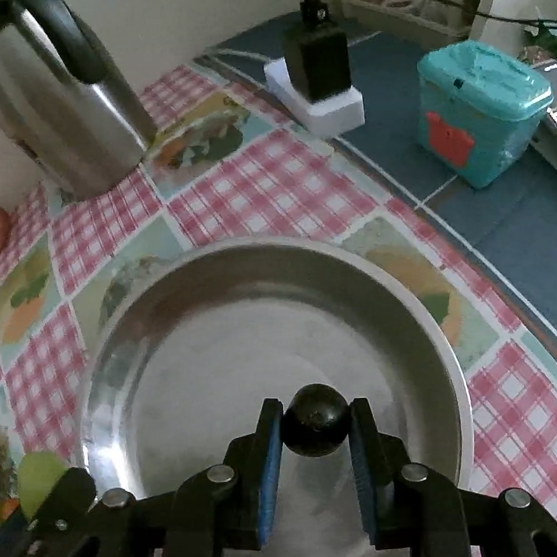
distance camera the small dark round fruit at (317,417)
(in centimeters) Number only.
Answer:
11.1
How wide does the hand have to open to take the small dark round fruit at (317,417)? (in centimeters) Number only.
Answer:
2.2
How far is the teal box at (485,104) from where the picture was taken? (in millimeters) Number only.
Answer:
155
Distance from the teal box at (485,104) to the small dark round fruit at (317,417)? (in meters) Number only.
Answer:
0.195
